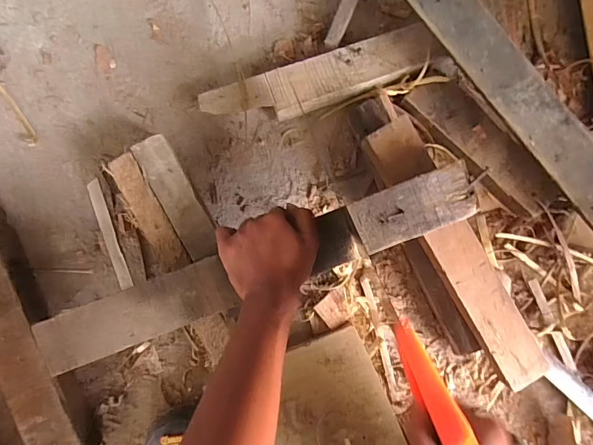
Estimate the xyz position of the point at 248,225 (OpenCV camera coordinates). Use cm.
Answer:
(-5.1, 0.3, 42.6)

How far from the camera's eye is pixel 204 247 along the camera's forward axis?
490 millimetres

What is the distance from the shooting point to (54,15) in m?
0.546

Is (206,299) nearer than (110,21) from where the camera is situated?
Yes

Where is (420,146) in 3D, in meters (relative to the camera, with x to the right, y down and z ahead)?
(0.153, -0.094, 0.486)

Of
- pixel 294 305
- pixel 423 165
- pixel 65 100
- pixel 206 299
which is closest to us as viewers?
pixel 294 305

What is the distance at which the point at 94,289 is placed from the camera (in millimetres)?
538

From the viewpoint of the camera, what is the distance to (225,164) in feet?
1.822

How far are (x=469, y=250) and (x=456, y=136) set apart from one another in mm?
155

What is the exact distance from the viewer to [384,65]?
1.725 ft

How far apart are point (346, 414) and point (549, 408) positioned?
12.02 inches

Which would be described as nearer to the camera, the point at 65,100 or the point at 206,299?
the point at 206,299

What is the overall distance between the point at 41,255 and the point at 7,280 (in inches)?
2.22

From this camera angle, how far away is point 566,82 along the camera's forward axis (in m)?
0.582

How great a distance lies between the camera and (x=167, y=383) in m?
0.544

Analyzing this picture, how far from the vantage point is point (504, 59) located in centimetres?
45.8

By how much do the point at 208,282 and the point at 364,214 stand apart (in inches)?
7.62

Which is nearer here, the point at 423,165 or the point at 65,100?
the point at 423,165

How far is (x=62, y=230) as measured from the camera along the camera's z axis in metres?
0.541

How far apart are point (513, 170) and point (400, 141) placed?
0.170m

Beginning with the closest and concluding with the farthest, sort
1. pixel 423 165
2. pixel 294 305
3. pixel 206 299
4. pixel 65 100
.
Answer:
pixel 294 305 → pixel 206 299 → pixel 423 165 → pixel 65 100

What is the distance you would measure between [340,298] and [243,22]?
414 millimetres

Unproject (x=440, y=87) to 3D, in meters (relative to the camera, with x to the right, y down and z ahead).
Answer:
(0.193, -0.181, 0.531)
